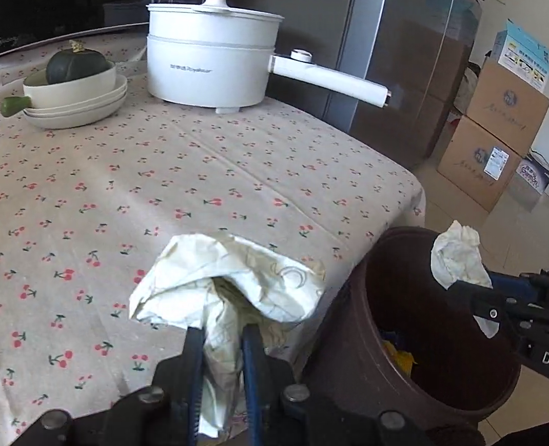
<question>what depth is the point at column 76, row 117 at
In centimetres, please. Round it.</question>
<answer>36</answer>
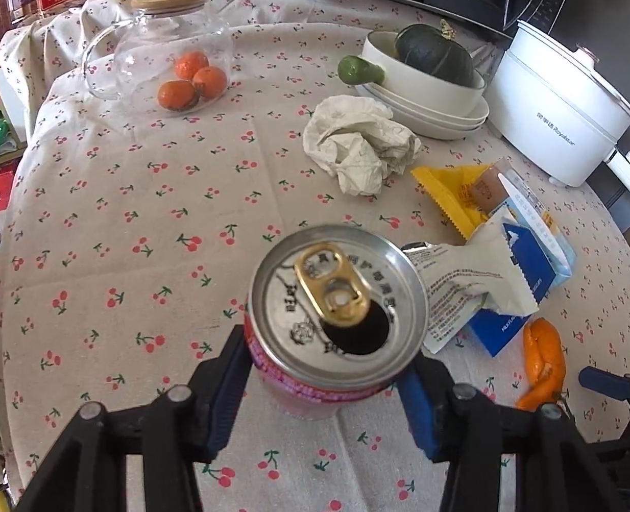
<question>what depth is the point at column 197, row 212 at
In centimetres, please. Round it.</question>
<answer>22</answer>
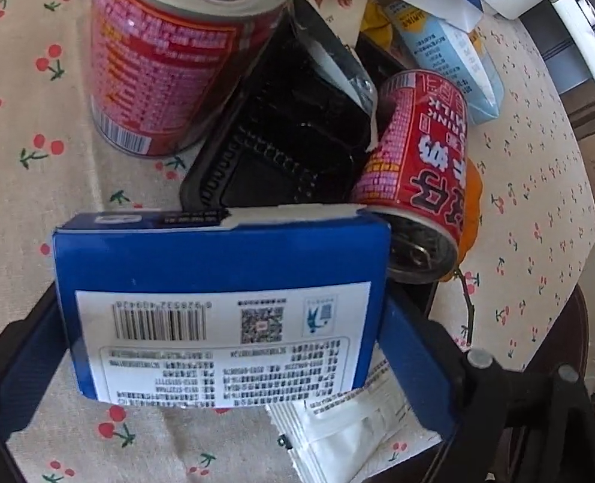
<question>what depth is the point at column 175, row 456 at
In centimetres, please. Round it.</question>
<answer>12</answer>
